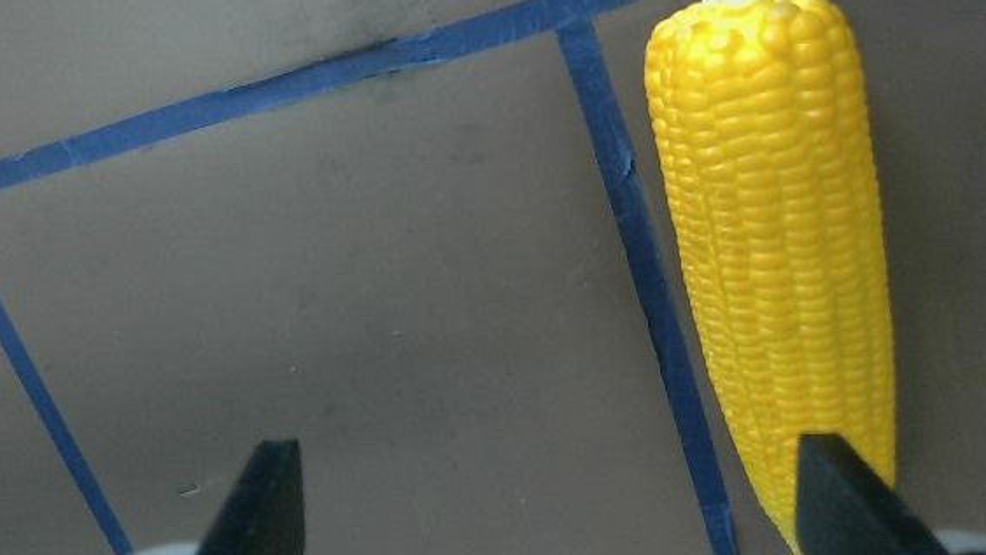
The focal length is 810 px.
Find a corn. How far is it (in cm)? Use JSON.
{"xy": [752, 70], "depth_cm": 18.0}
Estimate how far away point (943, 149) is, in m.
0.22
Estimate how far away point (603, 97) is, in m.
0.23
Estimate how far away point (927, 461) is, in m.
0.25
